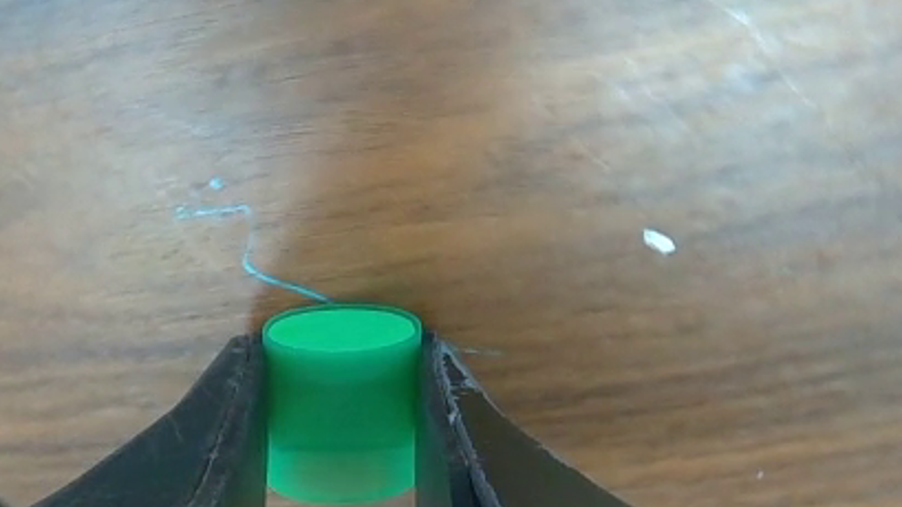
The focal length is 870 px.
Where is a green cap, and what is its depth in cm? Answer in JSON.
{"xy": [345, 382], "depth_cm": 13.4}
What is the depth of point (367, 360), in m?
0.133
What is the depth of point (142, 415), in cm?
16.2
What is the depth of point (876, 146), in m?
0.130
